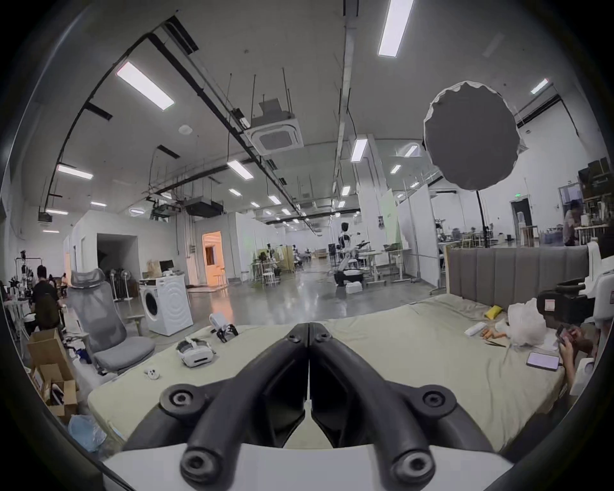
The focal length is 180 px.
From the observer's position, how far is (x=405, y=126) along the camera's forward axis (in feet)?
16.860

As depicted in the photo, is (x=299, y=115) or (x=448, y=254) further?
(x=299, y=115)

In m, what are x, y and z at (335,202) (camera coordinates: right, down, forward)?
(1.269, -1.925, 7.868)

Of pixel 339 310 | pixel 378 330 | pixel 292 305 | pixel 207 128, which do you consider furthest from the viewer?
pixel 207 128

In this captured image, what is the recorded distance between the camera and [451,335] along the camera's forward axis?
0.613m

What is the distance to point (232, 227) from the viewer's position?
22.682 ft

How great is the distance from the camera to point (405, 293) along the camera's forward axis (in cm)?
281.2

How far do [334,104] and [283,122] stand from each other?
2799 millimetres

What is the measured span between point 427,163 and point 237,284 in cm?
998.4

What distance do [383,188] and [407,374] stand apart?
6493mm

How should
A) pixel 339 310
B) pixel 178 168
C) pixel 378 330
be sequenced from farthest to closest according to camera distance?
1. pixel 178 168
2. pixel 339 310
3. pixel 378 330

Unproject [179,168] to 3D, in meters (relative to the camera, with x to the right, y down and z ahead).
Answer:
(-5.405, -3.280, 5.945)

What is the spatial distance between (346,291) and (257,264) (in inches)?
160.34

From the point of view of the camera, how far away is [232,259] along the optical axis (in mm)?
6893

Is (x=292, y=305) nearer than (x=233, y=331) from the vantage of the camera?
No

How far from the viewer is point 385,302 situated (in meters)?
2.638

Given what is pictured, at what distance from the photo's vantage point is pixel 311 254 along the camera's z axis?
7.512 m

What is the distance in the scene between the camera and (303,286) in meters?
5.091

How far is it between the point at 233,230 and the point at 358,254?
16.335 feet

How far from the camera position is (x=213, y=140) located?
4987mm

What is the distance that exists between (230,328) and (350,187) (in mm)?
7271

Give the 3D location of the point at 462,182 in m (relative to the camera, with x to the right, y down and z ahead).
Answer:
(1.185, -0.490, 0.996)

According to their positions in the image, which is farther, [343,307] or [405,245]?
[405,245]
